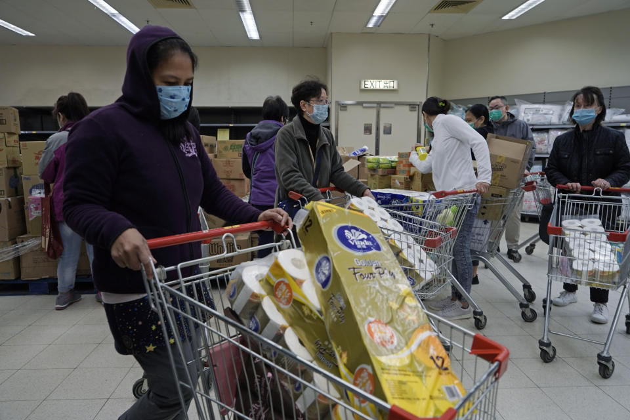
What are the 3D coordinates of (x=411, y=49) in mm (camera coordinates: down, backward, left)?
(-3572, -8641, -2155)

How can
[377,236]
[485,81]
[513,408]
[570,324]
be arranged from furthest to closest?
[485,81], [570,324], [513,408], [377,236]

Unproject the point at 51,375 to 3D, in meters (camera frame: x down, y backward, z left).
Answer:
(1.01, -2.36, 1.60)

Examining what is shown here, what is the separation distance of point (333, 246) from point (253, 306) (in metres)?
0.27

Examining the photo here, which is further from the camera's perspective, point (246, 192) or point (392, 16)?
point (392, 16)

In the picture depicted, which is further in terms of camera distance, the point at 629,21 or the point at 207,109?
the point at 207,109

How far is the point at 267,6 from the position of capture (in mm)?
6852

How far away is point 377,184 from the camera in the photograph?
415cm

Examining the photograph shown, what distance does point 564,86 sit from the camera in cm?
795

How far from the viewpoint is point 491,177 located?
3.20 m

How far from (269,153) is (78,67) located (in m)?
8.71

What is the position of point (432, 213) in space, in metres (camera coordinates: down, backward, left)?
(0.02, -2.41, -0.73)

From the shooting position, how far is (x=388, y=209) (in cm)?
237

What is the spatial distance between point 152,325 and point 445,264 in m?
1.66

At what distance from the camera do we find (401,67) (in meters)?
8.64

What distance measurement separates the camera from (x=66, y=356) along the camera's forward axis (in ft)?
8.45

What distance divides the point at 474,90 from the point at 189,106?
8.93m

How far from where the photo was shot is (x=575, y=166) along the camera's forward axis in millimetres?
3186

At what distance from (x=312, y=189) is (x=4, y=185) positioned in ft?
10.3

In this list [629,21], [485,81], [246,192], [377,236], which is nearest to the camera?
[377,236]

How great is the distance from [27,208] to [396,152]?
713 centimetres

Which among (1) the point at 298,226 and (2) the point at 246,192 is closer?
(1) the point at 298,226

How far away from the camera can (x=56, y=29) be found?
811 cm
